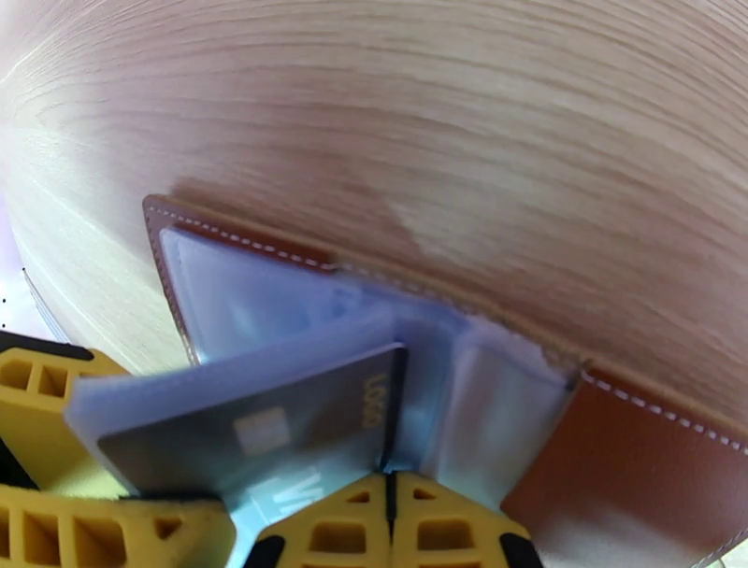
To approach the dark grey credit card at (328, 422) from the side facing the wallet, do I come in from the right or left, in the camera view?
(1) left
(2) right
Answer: (2) right
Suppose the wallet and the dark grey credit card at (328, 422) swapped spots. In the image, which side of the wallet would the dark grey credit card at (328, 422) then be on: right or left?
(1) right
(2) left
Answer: (1) right
